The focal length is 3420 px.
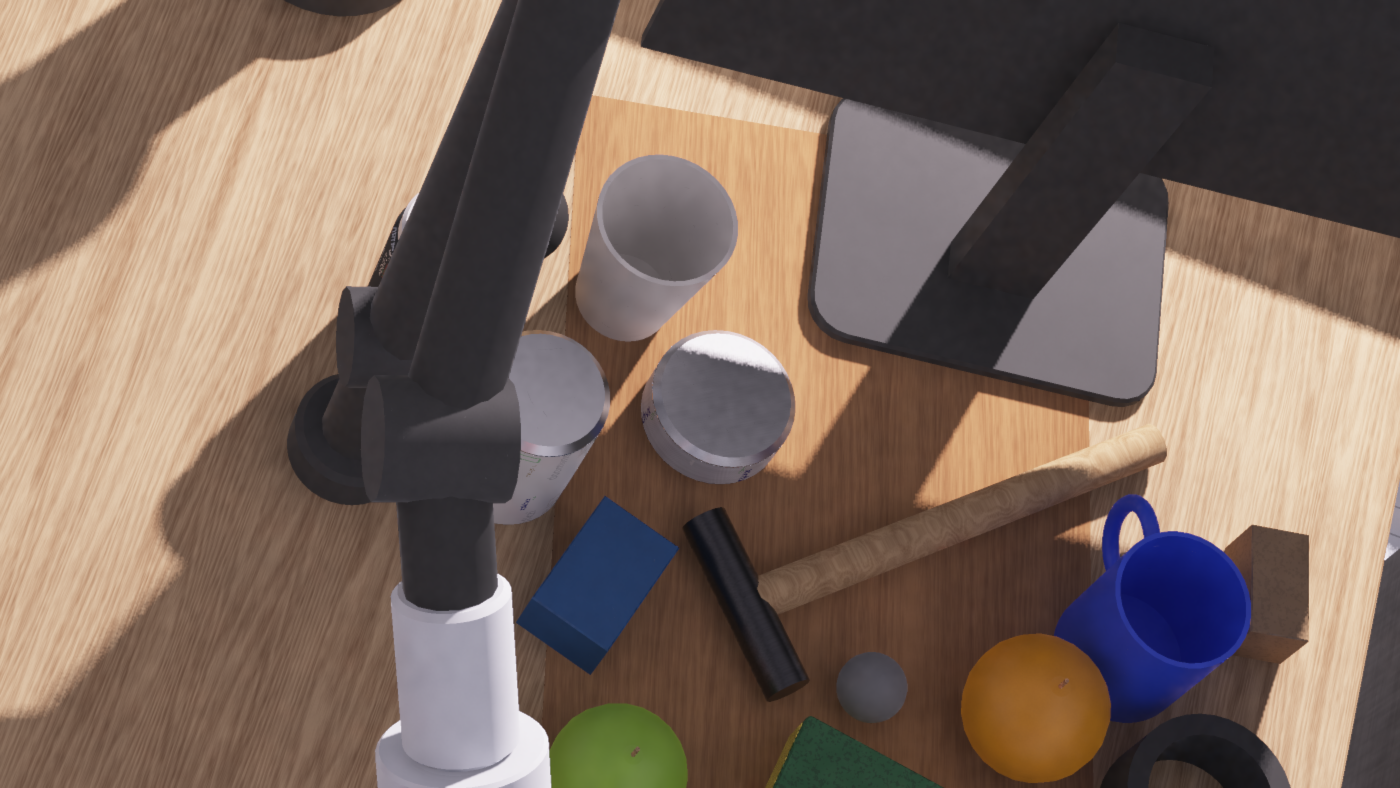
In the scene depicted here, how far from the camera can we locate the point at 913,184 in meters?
2.071

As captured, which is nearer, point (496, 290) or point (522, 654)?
point (496, 290)

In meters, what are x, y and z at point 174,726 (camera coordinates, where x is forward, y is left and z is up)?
(1.823, 0.280, -0.177)

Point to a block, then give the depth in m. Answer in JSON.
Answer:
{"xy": [597, 585], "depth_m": 1.875}

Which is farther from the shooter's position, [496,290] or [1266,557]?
[1266,557]

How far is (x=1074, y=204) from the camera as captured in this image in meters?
1.953

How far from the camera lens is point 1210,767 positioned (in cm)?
197.0

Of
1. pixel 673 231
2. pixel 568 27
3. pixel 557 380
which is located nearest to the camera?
pixel 568 27

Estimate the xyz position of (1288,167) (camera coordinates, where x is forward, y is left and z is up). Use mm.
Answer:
(1939, -334, 128)

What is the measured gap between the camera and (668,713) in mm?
1901

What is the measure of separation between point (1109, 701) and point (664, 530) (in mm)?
268

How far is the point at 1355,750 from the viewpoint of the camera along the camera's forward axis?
2504mm

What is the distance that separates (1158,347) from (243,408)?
0.559m

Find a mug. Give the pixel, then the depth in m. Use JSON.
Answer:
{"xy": [1164, 610], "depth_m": 1.999}

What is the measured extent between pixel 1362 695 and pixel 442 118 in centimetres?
91.0

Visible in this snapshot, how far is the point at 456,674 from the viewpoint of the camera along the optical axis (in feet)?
4.708

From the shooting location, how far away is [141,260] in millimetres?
1925

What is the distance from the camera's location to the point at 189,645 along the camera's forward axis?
1.843 metres

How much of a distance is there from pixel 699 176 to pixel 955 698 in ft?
1.087
